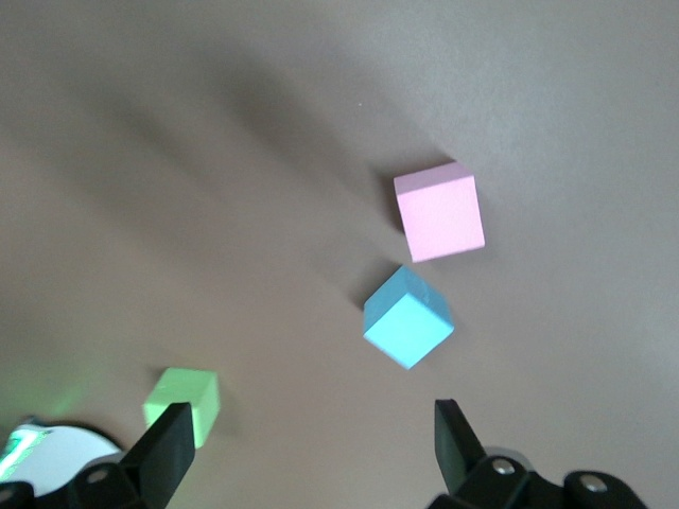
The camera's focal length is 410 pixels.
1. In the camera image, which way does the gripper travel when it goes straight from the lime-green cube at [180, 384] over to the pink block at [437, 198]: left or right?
right
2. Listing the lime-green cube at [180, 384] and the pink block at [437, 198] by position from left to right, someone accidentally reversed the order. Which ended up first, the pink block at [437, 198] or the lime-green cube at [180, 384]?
the pink block
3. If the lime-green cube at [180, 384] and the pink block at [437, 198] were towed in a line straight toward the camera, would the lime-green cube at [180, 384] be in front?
no
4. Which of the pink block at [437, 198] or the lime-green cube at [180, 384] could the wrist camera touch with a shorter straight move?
the pink block
